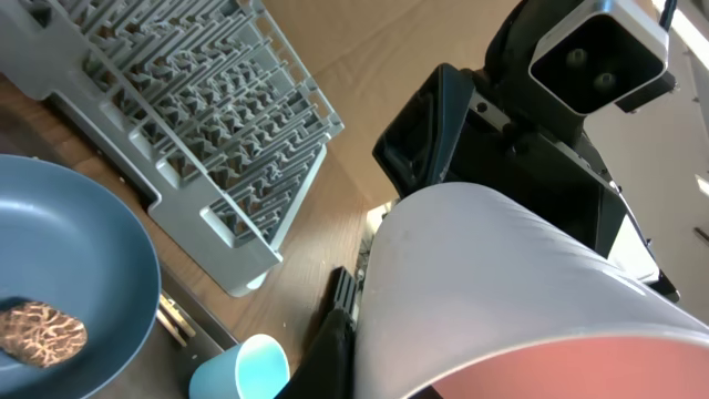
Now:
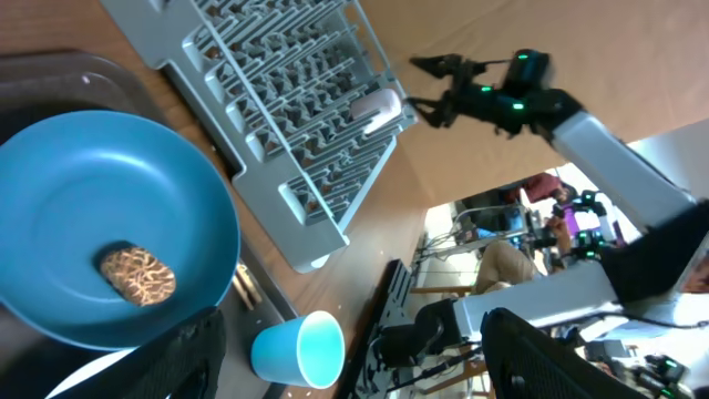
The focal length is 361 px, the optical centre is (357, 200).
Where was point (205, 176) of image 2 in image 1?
[112, 212]
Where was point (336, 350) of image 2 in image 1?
[279, 375]
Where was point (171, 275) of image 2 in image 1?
[79, 326]
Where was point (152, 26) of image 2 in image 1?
[26, 52]
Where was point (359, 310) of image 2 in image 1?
[305, 325]
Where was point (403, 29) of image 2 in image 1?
[319, 38]
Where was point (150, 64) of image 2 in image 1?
[31, 95]
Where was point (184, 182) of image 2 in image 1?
[88, 221]
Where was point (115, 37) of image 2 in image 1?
out of view
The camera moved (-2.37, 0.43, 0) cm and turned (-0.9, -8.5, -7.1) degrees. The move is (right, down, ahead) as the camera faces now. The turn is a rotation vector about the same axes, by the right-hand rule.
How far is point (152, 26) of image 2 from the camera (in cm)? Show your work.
Same point in image 1: (26, 52)
Lens distortion: small
Corrected for the turn = (26, 52) rotated by (0.9, 8.5, 7.1) degrees = (130, 29)
Parallax in x = 130 - 152 = -22 px
Pixels from centre = 130 - 357 = -227 px
Depth = (focal length * move right - pixels from centre * move ahead) / parallax = (361 * (-2.37) - (-227) * 0) / (-22) = (-855.57 - 0) / (-22) = -855.57 / (-22) = 38.9 cm
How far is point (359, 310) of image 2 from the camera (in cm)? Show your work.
Same point in image 1: (305, 325)
Lens distortion: small
Corrected for the turn = (305, 325) rotated by (0.9, 8.5, 7.1) degrees = (345, 313)
Parallax in x = 345 - 359 = -14 px
Pixels from centre = 345 - 357 = -12 px
Depth = (focal length * move right - pixels from centre * move ahead) / parallax = (361 * (-2.37) - (-12) * 0) / (-14) = (-855.57 - 0) / (-14) = -855.57 / (-14) = 61.1 cm
